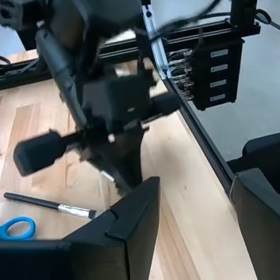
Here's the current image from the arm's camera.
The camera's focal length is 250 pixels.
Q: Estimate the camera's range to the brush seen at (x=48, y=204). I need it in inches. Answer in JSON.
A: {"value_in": 11.8}
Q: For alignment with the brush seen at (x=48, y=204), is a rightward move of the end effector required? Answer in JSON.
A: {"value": false}
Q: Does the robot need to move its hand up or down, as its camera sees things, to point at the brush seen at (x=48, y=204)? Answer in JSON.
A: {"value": "down"}
